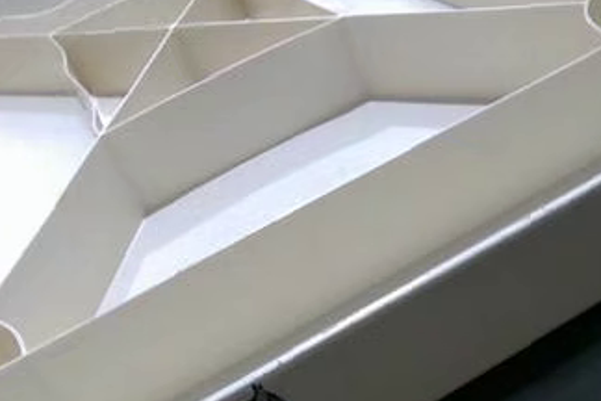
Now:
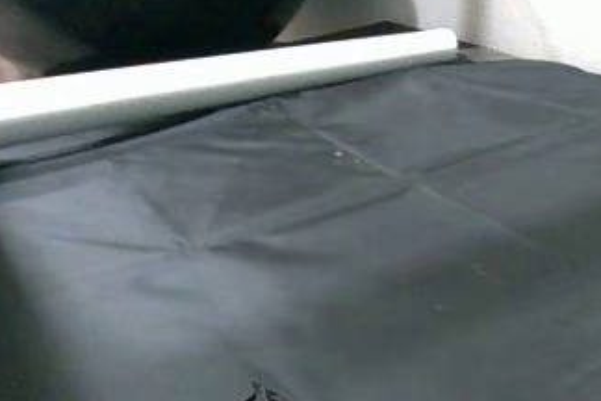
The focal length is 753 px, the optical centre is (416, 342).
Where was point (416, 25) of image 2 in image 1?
out of view
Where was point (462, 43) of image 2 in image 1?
out of view
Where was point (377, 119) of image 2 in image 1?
out of view
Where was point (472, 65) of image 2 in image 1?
out of view
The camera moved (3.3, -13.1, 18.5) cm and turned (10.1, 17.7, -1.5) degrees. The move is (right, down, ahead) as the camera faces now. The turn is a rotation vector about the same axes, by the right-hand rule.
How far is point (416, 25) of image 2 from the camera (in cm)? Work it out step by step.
In image 1: out of view, so can't triangulate
Depth by eye ≈ 82.6 cm
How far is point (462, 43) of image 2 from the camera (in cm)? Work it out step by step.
In image 1: out of view, so can't triangulate
Depth by eye ≈ 78.4 cm
